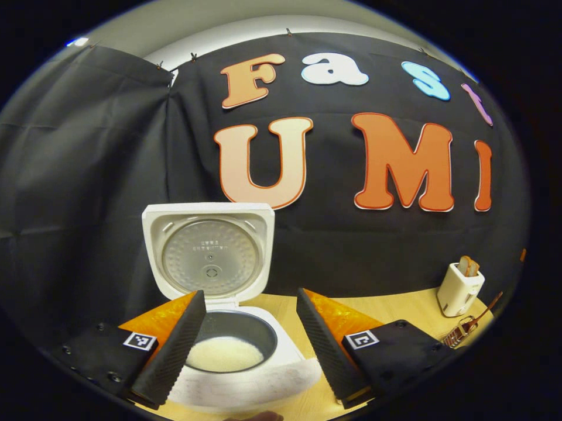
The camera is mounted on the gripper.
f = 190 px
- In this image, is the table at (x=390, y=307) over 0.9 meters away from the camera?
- No
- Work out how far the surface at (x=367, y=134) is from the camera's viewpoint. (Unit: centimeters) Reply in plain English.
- The distance from the camera to the surface at (x=367, y=134) is 44.9 centimeters.
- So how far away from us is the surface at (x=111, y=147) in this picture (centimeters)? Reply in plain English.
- Measured from the camera, the surface at (x=111, y=147) is 43.4 centimeters away.
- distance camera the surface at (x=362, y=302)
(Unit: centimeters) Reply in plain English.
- Looking through the camera, the surface at (x=362, y=302) is about 58.7 centimeters away.
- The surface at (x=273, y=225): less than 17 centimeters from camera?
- No
